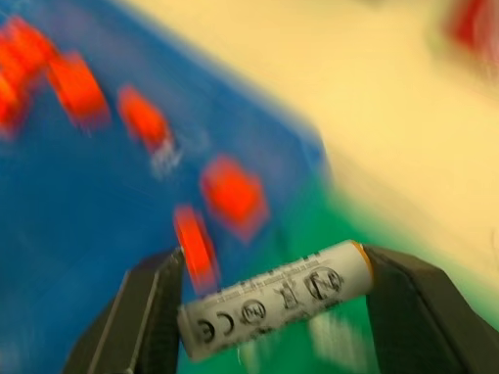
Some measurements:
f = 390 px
(1) Along its longest axis, how long is the battery at (292, 293)?
(A) 1.1 cm
(B) 4.7 cm
(C) 2.3 cm
(D) 9.9 cm
Solution: B
(2) open gripper how much for the battery at (292, 293)?
Solution: 1.3 cm
(3) Please report the distance between the lens and the battery at (292, 293).
(A) 9.1 cm
(B) 0.9 cm
(C) 4.2 cm
(D) 1.9 cm
Solution: A
